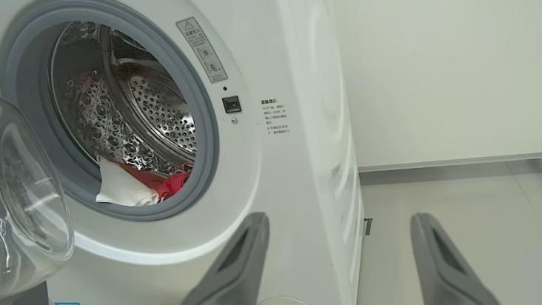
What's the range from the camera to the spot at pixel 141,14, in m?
0.414
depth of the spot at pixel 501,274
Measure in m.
0.574
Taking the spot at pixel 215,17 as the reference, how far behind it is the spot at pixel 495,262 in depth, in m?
0.226
